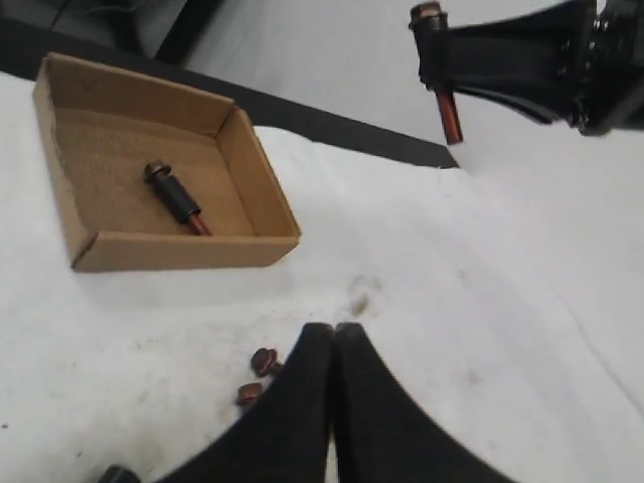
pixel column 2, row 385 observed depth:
0.235 meters
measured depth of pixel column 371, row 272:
0.487 meters
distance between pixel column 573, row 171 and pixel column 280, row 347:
0.570 meters
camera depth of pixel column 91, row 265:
0.292 meters
